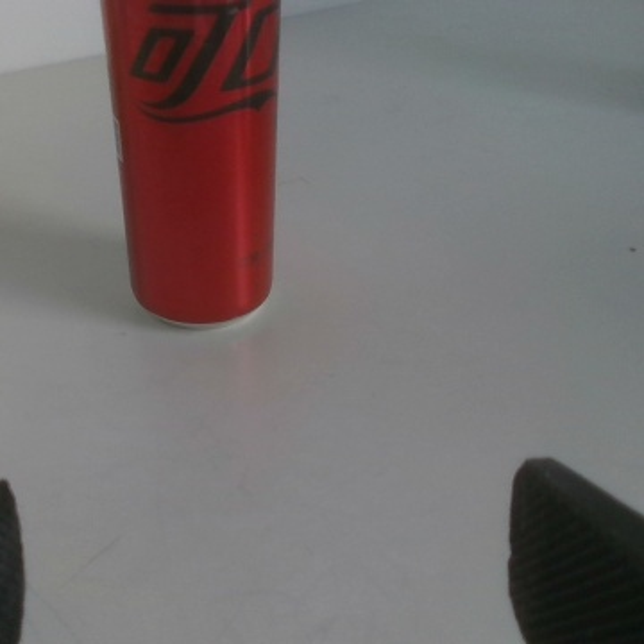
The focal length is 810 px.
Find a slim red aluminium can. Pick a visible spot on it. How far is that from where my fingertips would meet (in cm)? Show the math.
Where the fingertips would meet: pixel (270, 533), depth ≈ 11.9 cm
Slim red aluminium can: pixel (194, 47), depth ≈ 23.5 cm
Forward = object depth - fingertip depth = 23.5 - 11.9 = 11.6 cm
Right of the fingertips ≈ -1.8 cm
Down from the fingertips ≈ -11.1 cm
Straight-line distance = sqrt(forward^2 + right^2 + down^2) = sqrt(11.6^2 + (-1.8)^2 + (-11.1)^2) = 16.2 cm
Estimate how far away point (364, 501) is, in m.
0.23
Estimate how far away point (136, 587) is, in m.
0.21
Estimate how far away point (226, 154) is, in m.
0.26
